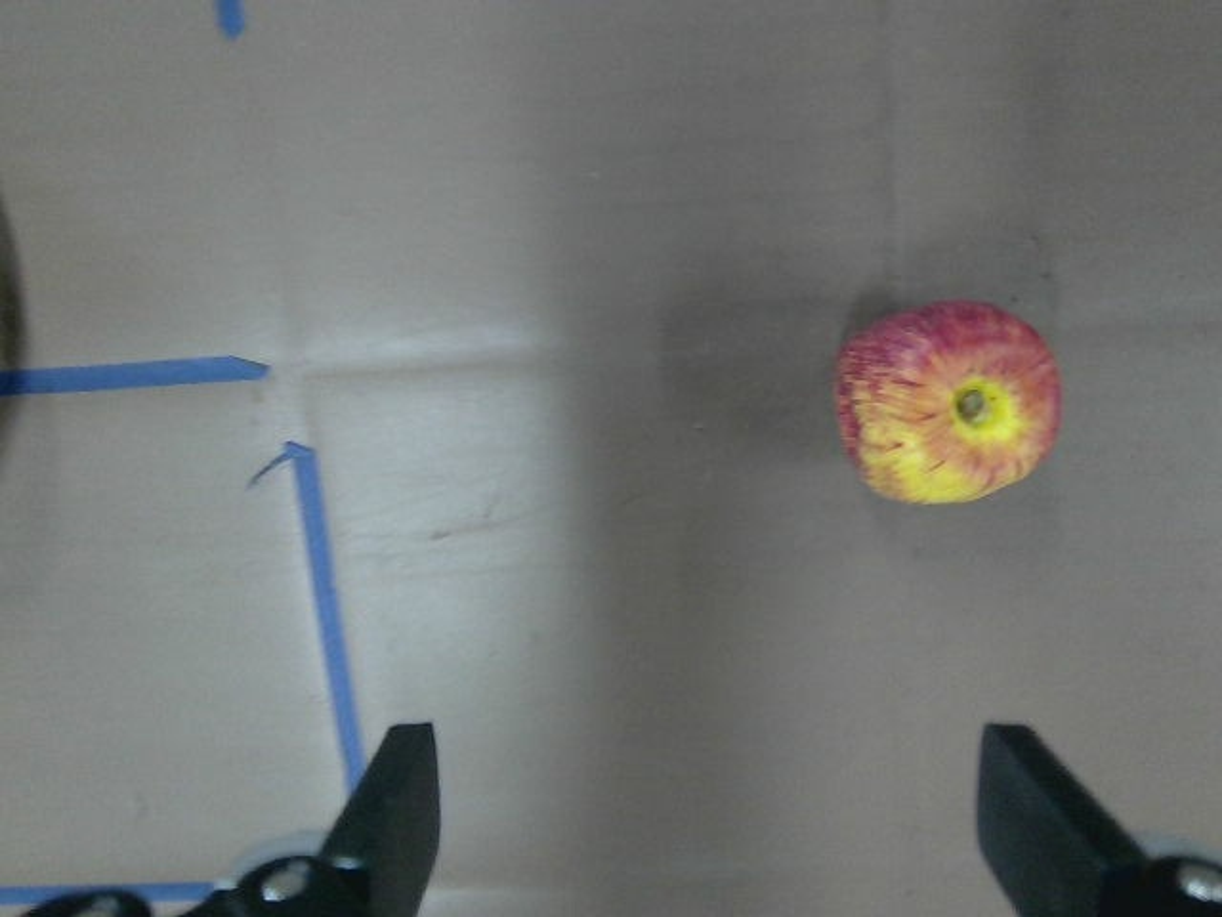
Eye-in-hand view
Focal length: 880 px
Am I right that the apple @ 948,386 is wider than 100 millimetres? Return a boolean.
False
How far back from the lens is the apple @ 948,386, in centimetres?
~31.6 centimetres
